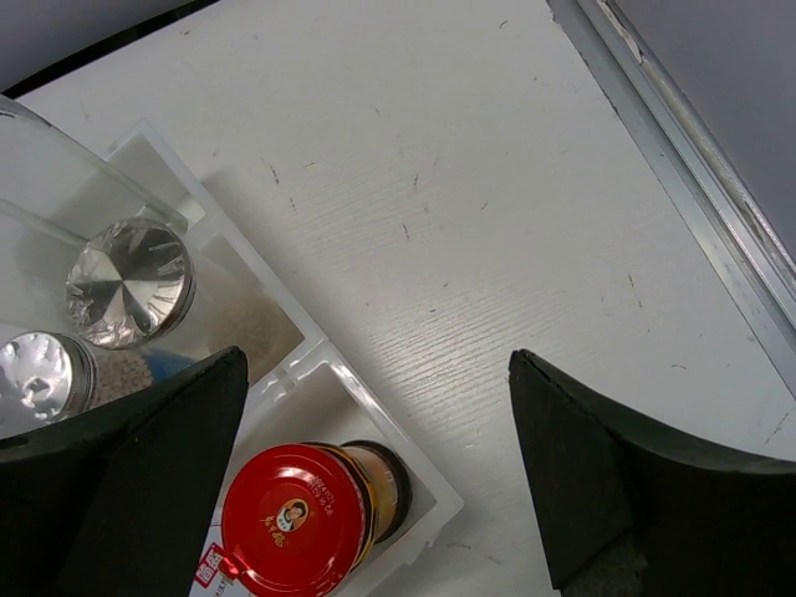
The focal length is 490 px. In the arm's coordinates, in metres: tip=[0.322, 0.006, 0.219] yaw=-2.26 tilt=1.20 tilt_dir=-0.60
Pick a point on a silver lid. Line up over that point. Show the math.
Silver lid: at (131, 279)
Where the gripper would land: (455, 417)
Gap right in the image ≈ -0.142 m
Gap up in the image ≈ 0.054 m
Image right, in the arm's axes = (cos(yaw), sin(yaw)) = (cos(-2.26), sin(-2.26)) = (-0.636, -0.772)
Image up, in the arm's axes = (-sin(yaw), cos(yaw)) = (0.772, -0.636)
Move = gap right * image right + gap up * image up = -0.142 * (-0.636, -0.772) + 0.054 * (0.772, -0.636) = (0.132, 0.075) m
Target = tip + move = (0.322, 0.006) + (0.132, 0.075) = (0.454, 0.081) m
Length of the move = sqrt(0.132^2 + 0.075^2) = 0.152 m
Lined up before moving (within 0.02 m)? 0.152 >= 0.02, so no
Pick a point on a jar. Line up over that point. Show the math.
Jar: at (302, 515)
Where the gripper would land: (455, 417)
Gap right in the image ≈ -0.051 m
Gap up in the image ≈ -0.053 m
Image right, in the arm's axes = (cos(yaw), sin(yaw)) = (cos(-2.26), sin(-2.26)) = (-0.636, -0.772)
Image up, in the arm's axes = (-sin(yaw), cos(yaw)) = (0.772, -0.636)
Move = gap right * image right + gap up * image up = -0.051 * (-0.636, -0.772) + (-0.053) * (0.772, -0.636) = (-0.008, 0.073) m
Target = tip + move = (0.322, 0.006) + (-0.008, 0.073) = (0.314, 0.079) m
Length of the move = sqrt((-0.008)^2 + 0.073^2) = 0.073 m
Lined up before moving (within 0.02 m)? 0.073 >= 0.02, so no
